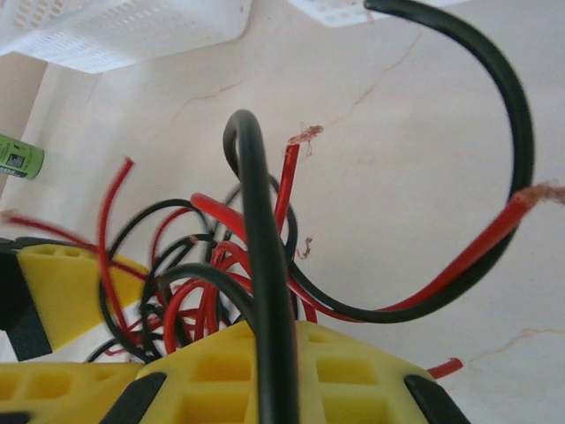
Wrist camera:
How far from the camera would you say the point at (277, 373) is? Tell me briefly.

In this image, the depth of the point at (277, 373) is roughly 2.0 inches.

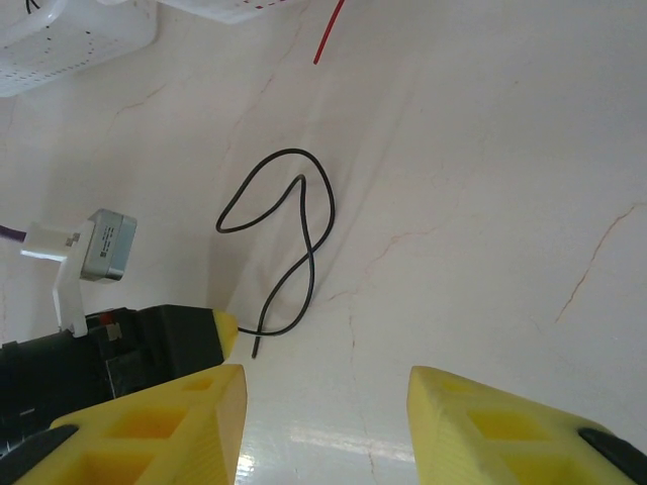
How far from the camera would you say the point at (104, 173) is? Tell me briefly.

In this image, the depth of the point at (104, 173) is roughly 16.0 inches.

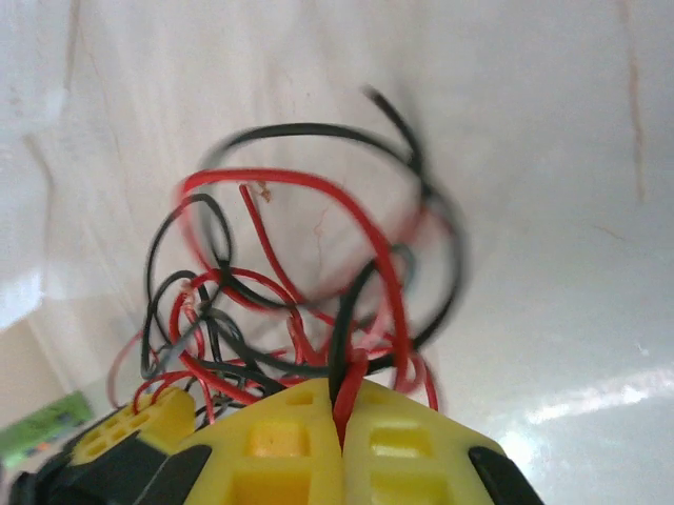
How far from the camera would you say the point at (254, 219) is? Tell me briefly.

In this image, the depth of the point at (254, 219) is roughly 7.1 inches.

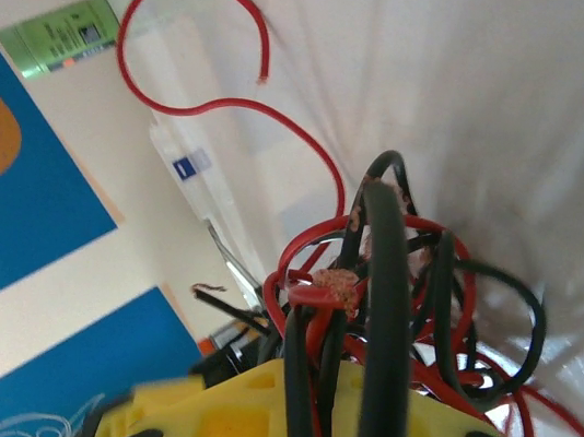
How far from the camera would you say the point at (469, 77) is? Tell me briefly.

In this image, the depth of the point at (469, 77) is roughly 3.6 inches.

